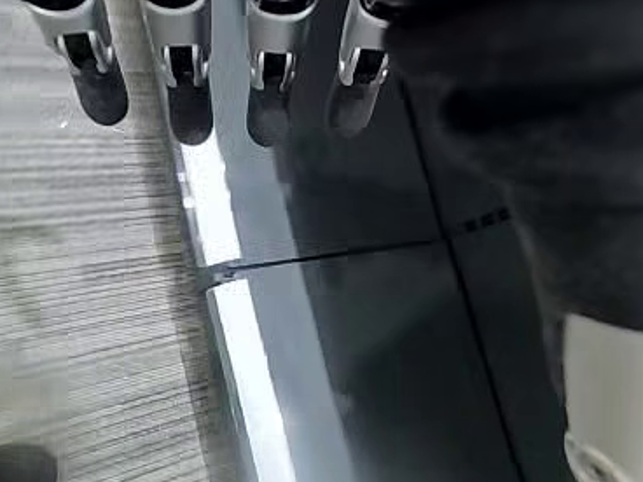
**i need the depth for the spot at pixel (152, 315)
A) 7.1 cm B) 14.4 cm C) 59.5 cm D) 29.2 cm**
C

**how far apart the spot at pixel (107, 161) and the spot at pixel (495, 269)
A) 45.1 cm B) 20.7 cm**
A

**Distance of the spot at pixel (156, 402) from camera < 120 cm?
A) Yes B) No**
A

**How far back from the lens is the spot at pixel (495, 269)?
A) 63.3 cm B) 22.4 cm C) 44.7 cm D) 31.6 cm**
A

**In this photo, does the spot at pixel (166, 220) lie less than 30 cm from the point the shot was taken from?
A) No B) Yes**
A

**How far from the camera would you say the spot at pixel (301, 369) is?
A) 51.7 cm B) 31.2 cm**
A

